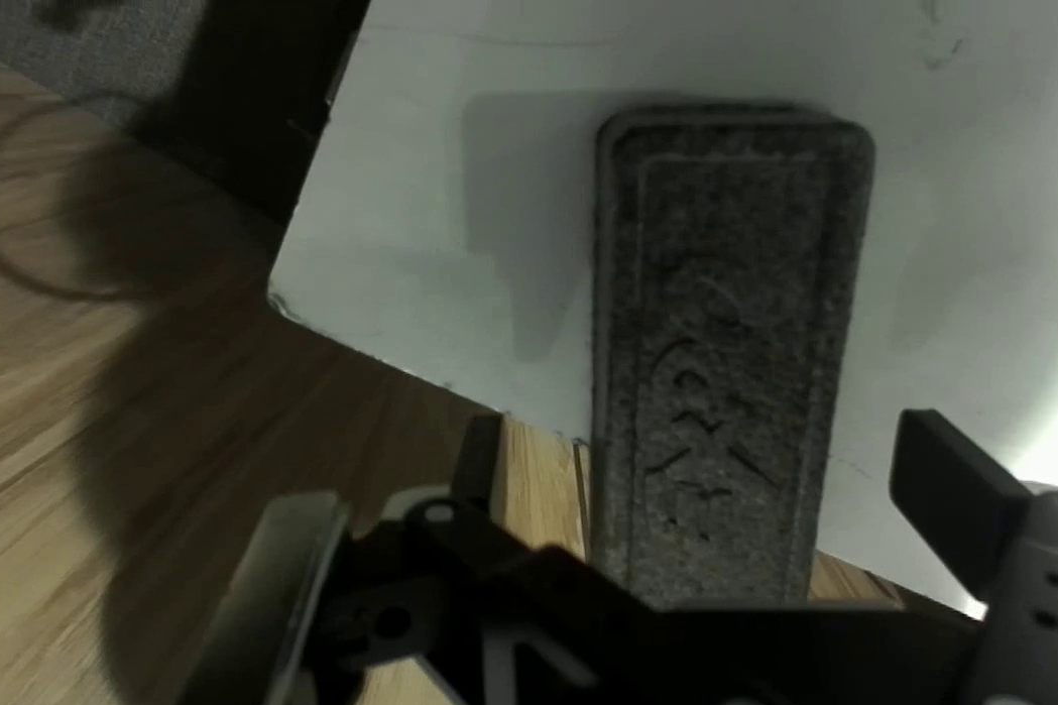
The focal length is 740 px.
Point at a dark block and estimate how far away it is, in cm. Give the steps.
Location: (723, 352)
Endpoints: (595, 354), (840, 358)
Size in the image = √((840 - 595)² + (358 - 354)²) = 245 px
True size ≈ 4.9 cm
Depth = focal length · true size / size in the image = 740 · 4.9 / 245 = 14.8 cm
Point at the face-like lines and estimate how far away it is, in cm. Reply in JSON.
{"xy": [700, 422], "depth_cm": 15.4}
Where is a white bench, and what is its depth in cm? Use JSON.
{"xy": [390, 231], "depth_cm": 17.3}
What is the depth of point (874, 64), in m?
0.162
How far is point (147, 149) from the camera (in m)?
1.045
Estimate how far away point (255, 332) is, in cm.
76.3
